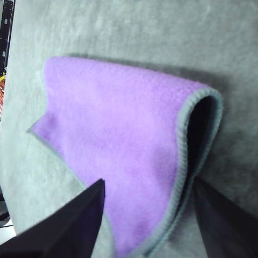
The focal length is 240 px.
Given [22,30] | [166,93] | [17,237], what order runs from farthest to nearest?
1. [22,30]
2. [166,93]
3. [17,237]

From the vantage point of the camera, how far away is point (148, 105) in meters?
0.141

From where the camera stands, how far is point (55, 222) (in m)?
0.084

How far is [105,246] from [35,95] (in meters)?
0.307

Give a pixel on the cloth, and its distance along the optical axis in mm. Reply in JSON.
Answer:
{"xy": [116, 123], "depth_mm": 184}

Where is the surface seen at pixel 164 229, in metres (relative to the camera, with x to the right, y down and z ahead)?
(0.019, 0.055, 0.132)

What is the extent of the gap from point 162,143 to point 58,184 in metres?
0.210

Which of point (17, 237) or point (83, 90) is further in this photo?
point (83, 90)

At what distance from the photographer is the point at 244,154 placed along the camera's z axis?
107 mm

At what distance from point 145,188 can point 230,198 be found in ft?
0.177

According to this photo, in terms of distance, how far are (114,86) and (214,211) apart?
0.115 metres

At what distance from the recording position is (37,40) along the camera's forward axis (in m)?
0.446

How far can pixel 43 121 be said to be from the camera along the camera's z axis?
1.013ft

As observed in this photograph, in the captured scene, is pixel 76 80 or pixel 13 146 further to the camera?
pixel 13 146

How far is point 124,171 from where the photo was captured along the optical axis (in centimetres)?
17.1

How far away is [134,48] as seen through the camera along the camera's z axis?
0.619 feet

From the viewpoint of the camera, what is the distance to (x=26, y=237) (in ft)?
0.250

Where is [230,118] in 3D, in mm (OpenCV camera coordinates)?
(49, -5, 114)
